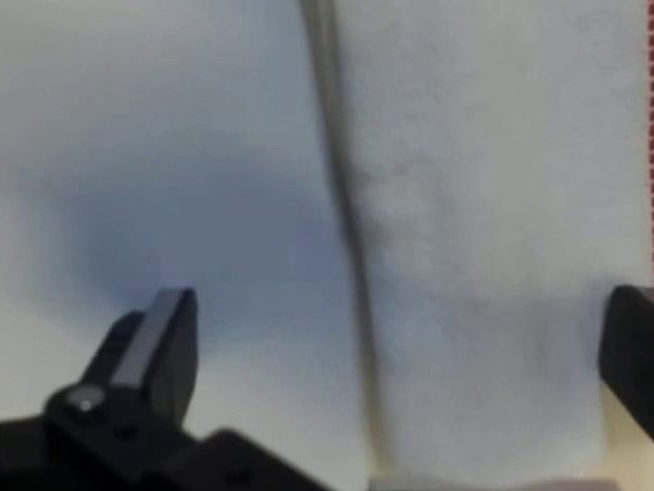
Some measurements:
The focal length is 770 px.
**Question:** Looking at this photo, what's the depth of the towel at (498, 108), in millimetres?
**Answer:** Depth: 152 mm.

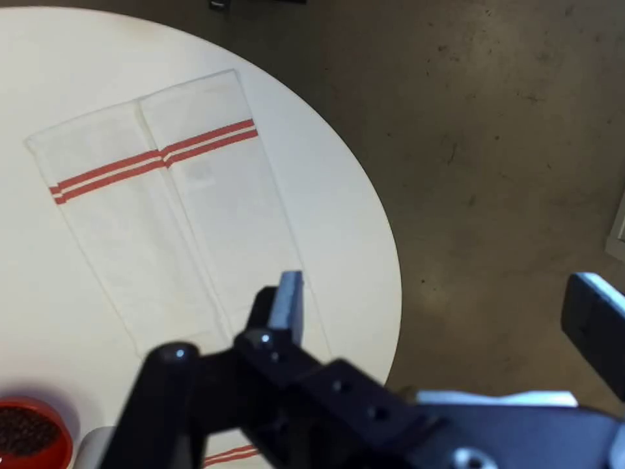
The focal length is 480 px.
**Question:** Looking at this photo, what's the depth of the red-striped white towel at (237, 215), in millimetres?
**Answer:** Depth: 677 mm.

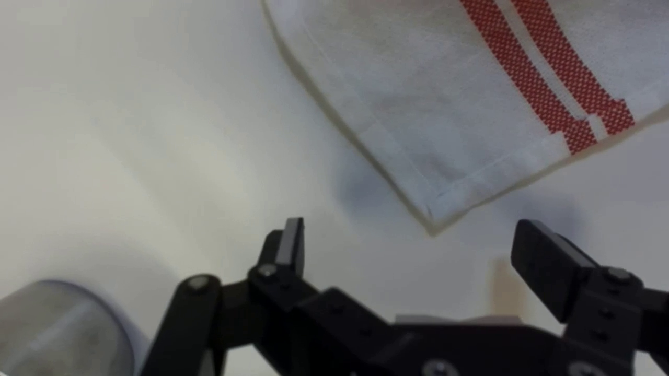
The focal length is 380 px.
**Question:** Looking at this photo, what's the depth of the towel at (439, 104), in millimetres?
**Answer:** Depth: 168 mm.

